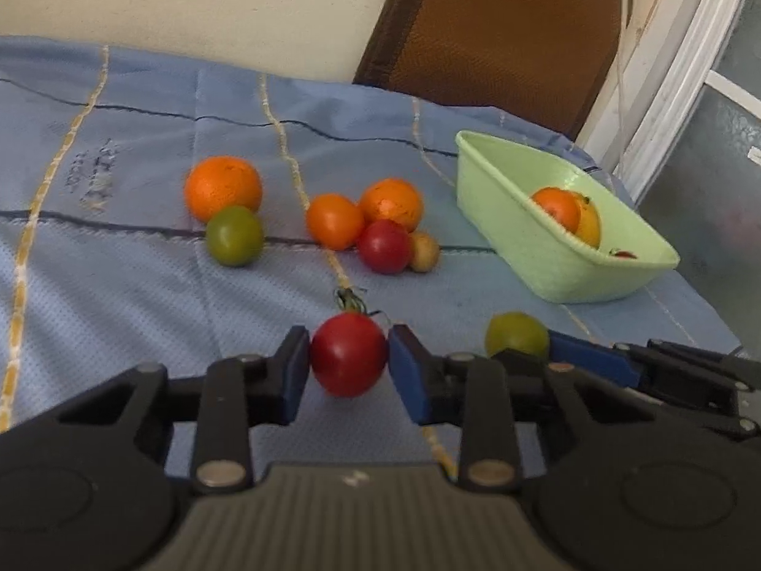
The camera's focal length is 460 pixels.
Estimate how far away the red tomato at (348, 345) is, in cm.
15.5
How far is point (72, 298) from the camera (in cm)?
15.4
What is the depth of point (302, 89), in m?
0.441
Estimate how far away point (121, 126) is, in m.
0.281
